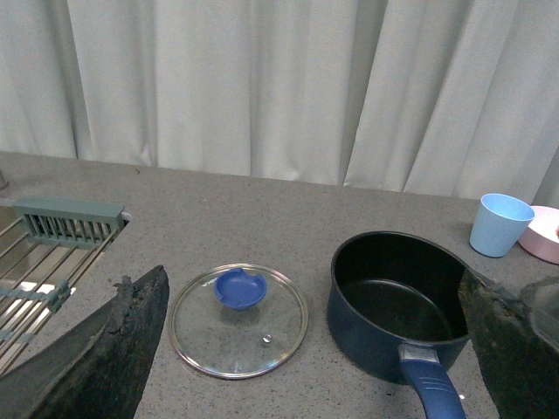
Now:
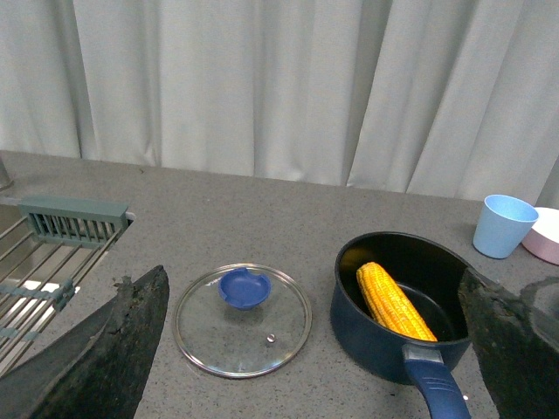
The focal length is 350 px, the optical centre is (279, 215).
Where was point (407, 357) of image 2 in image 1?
[403, 357]
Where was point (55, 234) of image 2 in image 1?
[51, 235]
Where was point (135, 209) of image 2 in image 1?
[131, 210]
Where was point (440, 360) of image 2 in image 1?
[436, 360]
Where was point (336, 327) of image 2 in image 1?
[333, 327]
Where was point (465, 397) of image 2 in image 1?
[462, 396]
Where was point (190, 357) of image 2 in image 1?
[186, 358]
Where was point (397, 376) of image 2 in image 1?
[394, 376]
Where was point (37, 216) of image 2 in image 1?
[33, 217]
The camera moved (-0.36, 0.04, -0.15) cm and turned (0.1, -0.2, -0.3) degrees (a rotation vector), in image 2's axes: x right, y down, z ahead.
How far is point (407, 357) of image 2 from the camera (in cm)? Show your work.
Match in image 1: (403, 357)
Lens distortion: small
Corrected for the turn = (403, 357) rotated by (-0.1, 0.2, 0.3) degrees = (404, 359)
Disparity in x = 404 - 407 = -3 px, too small to triangulate
Depth: about 31.0 cm
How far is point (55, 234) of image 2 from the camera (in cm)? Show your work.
Match in image 1: (51, 235)
Lens distortion: small
Corrected for the turn = (51, 235) rotated by (-0.1, 0.2, 0.3) degrees = (53, 234)
Disparity in x = 53 - 55 = -2 px, too small to triangulate
Depth: about 64.9 cm
